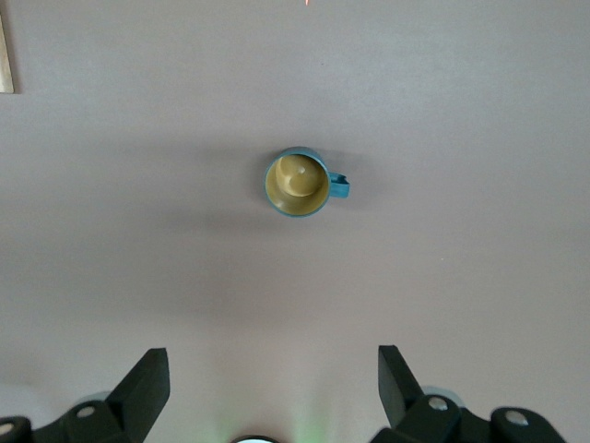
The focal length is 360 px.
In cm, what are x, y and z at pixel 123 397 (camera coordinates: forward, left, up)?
(11.4, 5.6, -5.6)

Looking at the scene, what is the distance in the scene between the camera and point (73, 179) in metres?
0.547

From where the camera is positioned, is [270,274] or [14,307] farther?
[14,307]

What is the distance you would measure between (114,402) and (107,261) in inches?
21.14

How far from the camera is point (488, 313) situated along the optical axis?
572 mm

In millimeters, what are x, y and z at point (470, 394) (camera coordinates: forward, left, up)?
(621, -304, -301)

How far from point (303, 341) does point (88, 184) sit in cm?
42.9

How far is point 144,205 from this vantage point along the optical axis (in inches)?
21.77

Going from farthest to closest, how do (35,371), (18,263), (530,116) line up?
1. (35,371)
2. (18,263)
3. (530,116)

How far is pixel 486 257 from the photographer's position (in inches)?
21.45

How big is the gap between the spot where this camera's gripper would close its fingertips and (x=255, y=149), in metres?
0.394

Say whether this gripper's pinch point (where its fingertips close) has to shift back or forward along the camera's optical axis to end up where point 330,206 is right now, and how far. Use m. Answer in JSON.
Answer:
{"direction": "forward", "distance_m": 0.373}

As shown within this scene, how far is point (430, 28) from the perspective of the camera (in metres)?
0.457

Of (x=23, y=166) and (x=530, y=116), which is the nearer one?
(x=530, y=116)

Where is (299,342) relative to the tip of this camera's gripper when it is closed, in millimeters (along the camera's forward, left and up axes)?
(447, -14, -146)

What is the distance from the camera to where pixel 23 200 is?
0.563 metres

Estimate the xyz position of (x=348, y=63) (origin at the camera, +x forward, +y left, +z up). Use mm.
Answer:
(476, -68, 214)

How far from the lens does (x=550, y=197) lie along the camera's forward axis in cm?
51.1

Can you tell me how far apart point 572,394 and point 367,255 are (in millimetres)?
441

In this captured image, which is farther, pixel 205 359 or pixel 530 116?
pixel 205 359

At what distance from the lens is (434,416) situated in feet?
0.323

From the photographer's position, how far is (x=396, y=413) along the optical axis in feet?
0.402

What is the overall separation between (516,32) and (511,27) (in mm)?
10

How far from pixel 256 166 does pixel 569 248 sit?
1.591 ft

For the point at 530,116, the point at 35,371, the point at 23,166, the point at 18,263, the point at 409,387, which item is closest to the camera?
the point at 409,387

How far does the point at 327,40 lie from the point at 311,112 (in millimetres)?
94

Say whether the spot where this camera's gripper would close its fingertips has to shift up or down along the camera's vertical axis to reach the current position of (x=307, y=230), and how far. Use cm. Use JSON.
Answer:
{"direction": "up", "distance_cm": 4.9}
